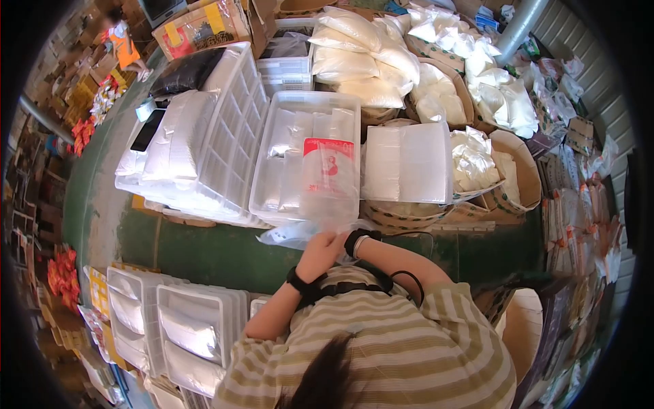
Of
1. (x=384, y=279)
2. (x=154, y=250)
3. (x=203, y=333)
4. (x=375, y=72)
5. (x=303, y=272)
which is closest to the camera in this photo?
(x=303, y=272)

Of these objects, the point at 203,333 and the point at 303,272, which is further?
the point at 203,333

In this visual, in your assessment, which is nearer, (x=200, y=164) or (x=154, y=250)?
(x=200, y=164)

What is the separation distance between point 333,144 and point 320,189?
22.5 cm

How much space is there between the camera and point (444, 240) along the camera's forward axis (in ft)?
4.435

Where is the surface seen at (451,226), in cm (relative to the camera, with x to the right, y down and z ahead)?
(88.4, 16.5, 123.2)

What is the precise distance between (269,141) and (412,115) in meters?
0.825

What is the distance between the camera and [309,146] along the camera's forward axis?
0.802 meters

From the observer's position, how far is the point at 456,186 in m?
0.829

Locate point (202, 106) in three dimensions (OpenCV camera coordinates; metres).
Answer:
(-0.313, -0.252, 0.443)

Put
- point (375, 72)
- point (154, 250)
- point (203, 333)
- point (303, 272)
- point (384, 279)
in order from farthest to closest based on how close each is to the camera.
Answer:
point (154, 250) → point (375, 72) → point (203, 333) → point (384, 279) → point (303, 272)

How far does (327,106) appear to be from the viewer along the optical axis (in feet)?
3.154

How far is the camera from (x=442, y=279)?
30.4 cm

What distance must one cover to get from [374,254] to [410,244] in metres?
1.103

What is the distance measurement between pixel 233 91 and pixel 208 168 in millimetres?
263

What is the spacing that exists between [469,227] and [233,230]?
5.606 feet

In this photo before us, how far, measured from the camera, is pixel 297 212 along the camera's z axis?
74.1 cm

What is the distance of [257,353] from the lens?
0.255m

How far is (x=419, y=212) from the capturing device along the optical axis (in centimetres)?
105.9

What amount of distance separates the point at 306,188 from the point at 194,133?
42.0 centimetres

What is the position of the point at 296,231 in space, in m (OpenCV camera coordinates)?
(-0.082, 0.091, 0.653)

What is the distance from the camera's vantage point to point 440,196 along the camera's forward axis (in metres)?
0.807

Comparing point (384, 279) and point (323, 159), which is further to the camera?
point (323, 159)
